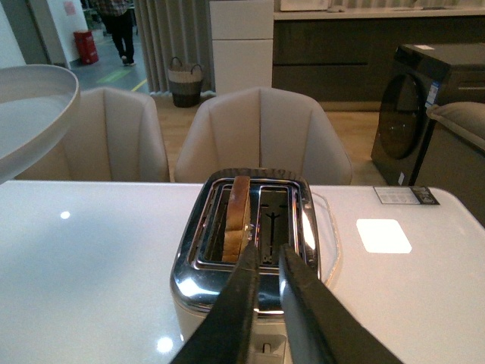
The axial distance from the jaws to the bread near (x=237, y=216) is 190 millimeters.
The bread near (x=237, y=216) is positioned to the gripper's left.
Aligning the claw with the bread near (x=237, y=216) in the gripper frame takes 14 millimeters left and 123 millimeters down.
